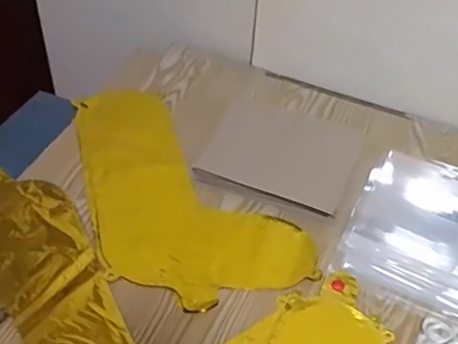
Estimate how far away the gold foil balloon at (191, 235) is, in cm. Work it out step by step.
Edges: (79, 102), (284, 290)
Actual span ≈ 36.0 cm
Span in the image = √((284 − 79)² + (290 − 102)²) = 278 px
Focal length ≈ 550 px
Distance from the camera = focal length × actual span ÷ span in the image = 550 × 36.0 ÷ 278 = 71.2 cm
